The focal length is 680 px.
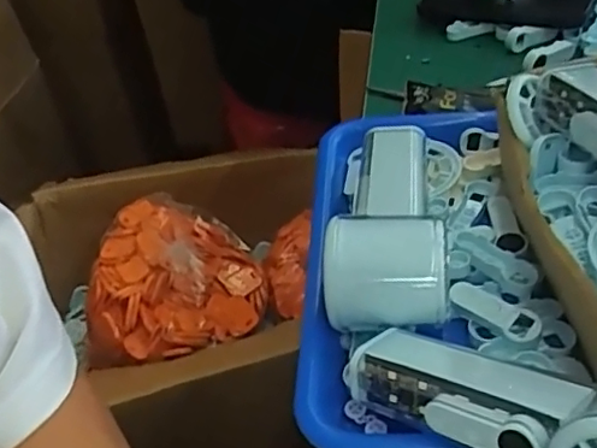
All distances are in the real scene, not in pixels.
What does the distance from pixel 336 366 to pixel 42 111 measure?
1.299m

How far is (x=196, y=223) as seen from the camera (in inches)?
30.25

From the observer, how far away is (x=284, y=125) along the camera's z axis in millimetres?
1056

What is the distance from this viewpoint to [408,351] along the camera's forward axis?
0.303m

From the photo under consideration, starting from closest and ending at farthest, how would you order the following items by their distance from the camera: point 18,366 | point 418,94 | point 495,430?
1. point 495,430
2. point 18,366
3. point 418,94

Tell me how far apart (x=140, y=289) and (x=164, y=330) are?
0.054m

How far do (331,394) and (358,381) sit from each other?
2.4 cm

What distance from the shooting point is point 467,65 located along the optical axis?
0.572m

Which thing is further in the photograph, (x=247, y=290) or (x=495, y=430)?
(x=247, y=290)

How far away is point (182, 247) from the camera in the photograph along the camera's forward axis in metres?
0.727

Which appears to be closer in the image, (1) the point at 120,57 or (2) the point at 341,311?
(2) the point at 341,311

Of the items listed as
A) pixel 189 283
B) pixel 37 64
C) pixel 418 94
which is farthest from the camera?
pixel 37 64

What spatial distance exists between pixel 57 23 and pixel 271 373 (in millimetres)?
1026

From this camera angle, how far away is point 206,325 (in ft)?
2.362

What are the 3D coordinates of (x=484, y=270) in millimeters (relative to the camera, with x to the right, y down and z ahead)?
(100, 25, 365)

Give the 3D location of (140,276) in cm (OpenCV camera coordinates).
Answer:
(-16.9, 5.6, 73.3)

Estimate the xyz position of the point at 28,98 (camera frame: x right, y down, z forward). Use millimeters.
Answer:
(-569, -265, 1452)

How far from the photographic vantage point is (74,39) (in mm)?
1389

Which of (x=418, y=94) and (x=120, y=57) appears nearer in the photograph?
(x=418, y=94)

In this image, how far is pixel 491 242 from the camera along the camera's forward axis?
0.378 meters

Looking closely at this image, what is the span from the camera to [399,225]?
0.334m

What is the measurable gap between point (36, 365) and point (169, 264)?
1.396ft

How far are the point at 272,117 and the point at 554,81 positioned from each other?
729mm
